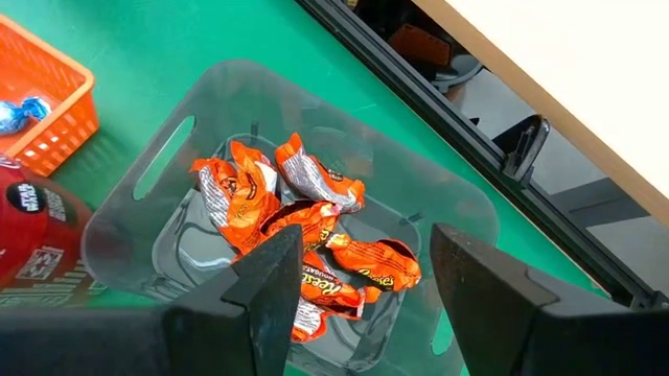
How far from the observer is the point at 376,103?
1.009 ft

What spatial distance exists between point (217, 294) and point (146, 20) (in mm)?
298

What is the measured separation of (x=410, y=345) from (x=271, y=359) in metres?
0.159

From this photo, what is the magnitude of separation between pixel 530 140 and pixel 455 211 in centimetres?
13.5

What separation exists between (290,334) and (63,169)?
224mm

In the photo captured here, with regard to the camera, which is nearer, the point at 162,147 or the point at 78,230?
the point at 78,230

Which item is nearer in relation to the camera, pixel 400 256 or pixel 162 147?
pixel 162 147

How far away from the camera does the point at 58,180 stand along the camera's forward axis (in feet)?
0.749

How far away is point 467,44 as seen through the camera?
0.347 meters

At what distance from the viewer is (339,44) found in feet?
1.043

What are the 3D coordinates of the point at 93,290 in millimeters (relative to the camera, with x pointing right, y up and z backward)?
(-136, -59, -194)

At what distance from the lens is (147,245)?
8.73 inches

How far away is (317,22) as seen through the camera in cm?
31.9

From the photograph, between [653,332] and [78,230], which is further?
[78,230]

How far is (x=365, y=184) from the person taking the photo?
25.7 cm

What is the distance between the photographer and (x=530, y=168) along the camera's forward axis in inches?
11.64

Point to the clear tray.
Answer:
[313,124]

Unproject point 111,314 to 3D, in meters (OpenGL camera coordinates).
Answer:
(-0.023, -0.013, -0.035)
